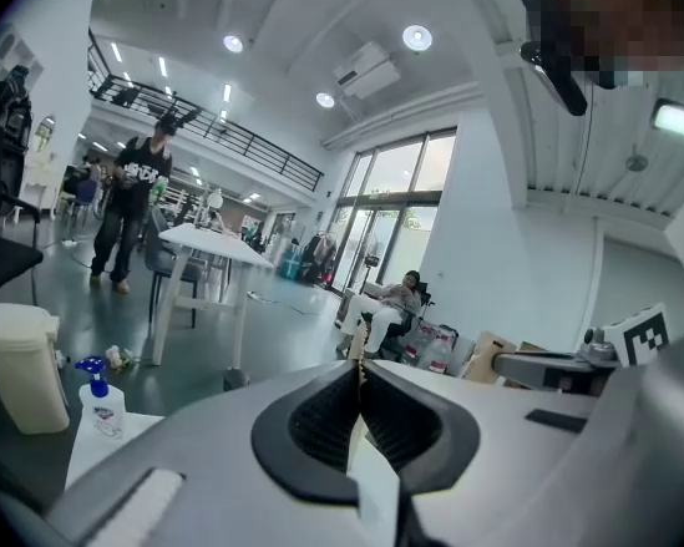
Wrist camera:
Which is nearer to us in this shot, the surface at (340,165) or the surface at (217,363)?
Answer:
The surface at (217,363)
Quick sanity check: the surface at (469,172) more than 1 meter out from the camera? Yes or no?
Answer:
Yes
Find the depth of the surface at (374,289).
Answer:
2.96 meters
